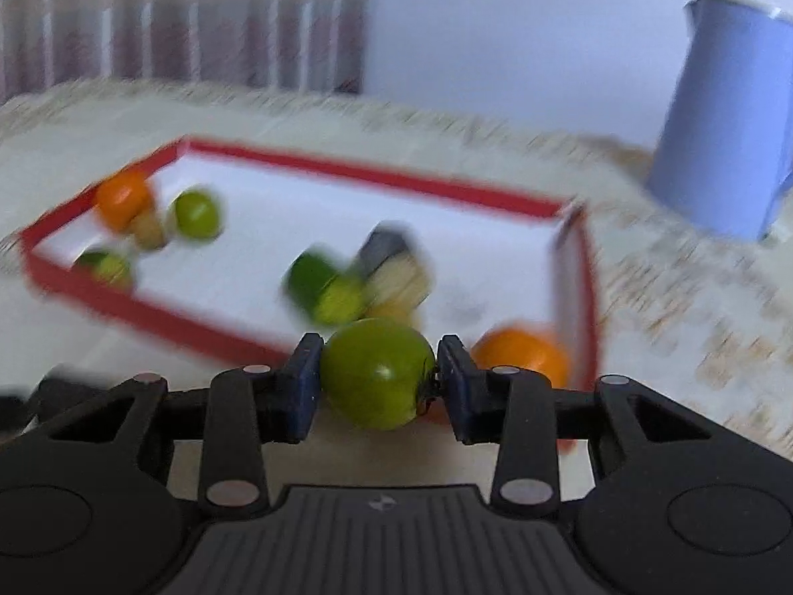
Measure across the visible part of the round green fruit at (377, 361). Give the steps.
Actual span ≈ 3.1 cm
Edges: (357, 426), (390, 319)
Span in the image = sqrt((390 - 357)^2 + (426 - 319)^2) = 112 px
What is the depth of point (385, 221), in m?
0.359
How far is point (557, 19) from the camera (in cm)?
101.9
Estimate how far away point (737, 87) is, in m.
0.367
